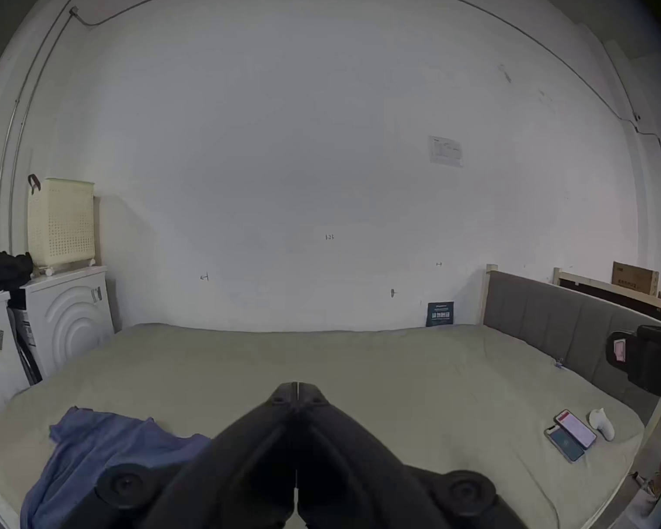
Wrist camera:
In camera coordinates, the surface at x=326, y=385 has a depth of 70.3 cm.
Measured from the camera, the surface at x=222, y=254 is 114.2 cm away.
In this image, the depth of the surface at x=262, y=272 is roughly 117.5 cm.
